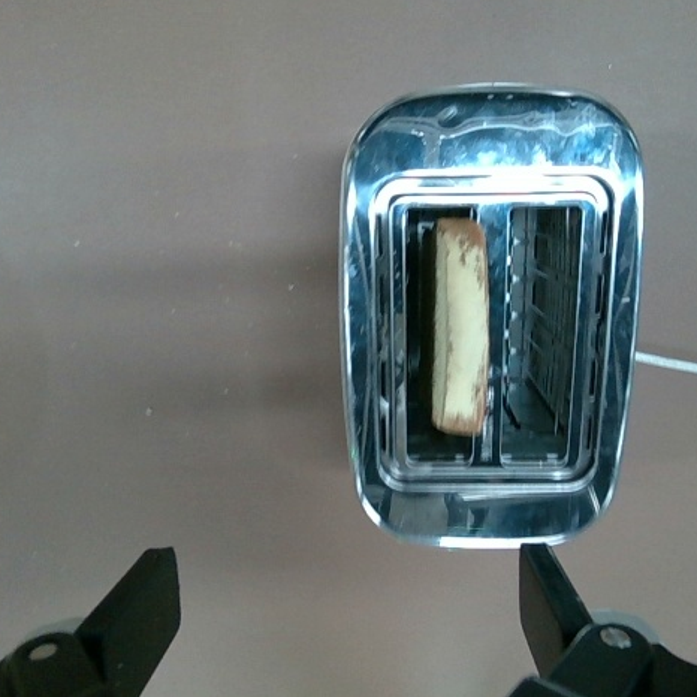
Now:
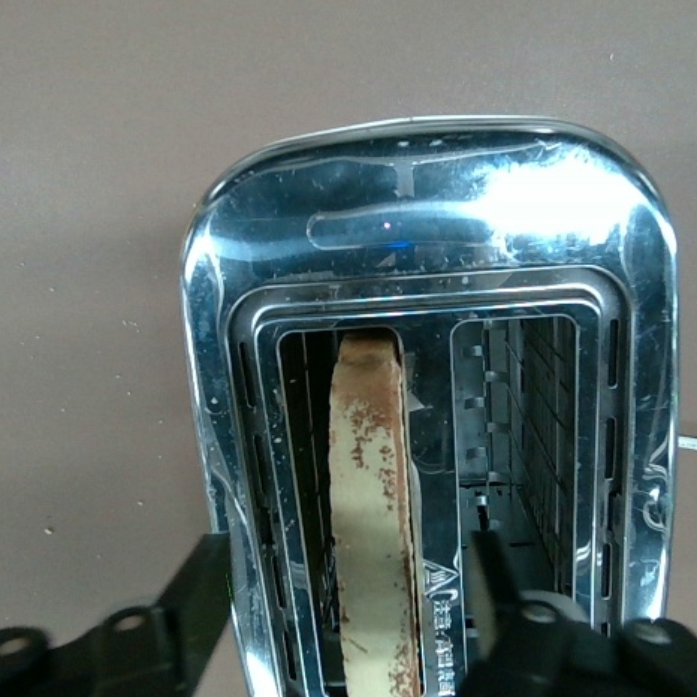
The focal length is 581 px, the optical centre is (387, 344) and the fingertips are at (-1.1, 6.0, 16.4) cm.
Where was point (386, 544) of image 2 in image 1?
[477, 307]
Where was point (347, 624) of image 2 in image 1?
[452, 354]
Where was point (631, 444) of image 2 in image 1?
[612, 289]
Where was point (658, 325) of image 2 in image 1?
[631, 214]
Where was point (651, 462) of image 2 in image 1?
[624, 302]
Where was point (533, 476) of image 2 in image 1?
[539, 355]
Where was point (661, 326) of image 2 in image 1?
[633, 215]
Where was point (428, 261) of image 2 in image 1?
[499, 164]
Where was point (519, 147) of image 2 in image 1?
[556, 102]
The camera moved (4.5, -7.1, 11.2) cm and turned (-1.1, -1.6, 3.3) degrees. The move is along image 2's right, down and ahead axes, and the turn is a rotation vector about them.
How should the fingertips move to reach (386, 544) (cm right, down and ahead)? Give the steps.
In image 1: (477, 307)
Lens distortion: small
Without the rotation = (477, 307) rotated by (1.1, 1.6, -3.3) degrees = (491, 290)
Parallax in y = 290 - 544 = -254 px
Pixels from centre = 290 - 344 = -54 px
Depth = (focal length * move down - pixels from centre * move ahead) / parallax = (581 * (-7.1) - (-54) * 11.2) / (-254) = (-4125.1 - (-604.8)) / (-254) = -3520.3 / (-254) = 13.9 cm
Right of the camera = (x - centre x) * depth / focal length = (386 - 387) * 13.9 / 581 = 0.0 cm
Down from the camera = (y - centre y) * depth / focal length = (544 - 344) * 13.9 / 581 = 4.8 cm
From the fingertips = (right, down, depth) - fingertips = (0.0, 4.8, 13.9) - (-1.1, 6.0, 16.4) = (1.1, -1.2, -2.5) cm
Between the fingers? maybe
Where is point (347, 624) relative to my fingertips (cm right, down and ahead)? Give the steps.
In image 1: (452, 354)
Lens distortion: small
Without the rotation = (452, 354) rotated by (1.1, 1.6, -3.3) degrees = (469, 339)
Parallax in y = 339 - 624 = -285 px
Pixels from centre = 339 - 344 = -5 px
Depth = (focal length * move down - pixels from centre * move ahead) / parallax = (581 * (-7.1) - (-5) * 11.2) / (-285) = (-4125.1 - (-56)) / (-285) = -4069.1 / (-285) = 14.3 cm
Right of the camera = (x - centre x) * depth / focal length = (347 - 387) * 14.3 / 581 = -1.0 cm
Down from the camera = (y - centre y) * depth / focal length = (624 - 344) * 14.3 / 581 = 6.9 cm
From the fingertips = (right, down, depth) - fingertips = (-1.0, 6.9, 14.3) - (-1.1, 6.0, 16.4) = (0.1, 0.9, -2.1) cm
Between the fingers? yes
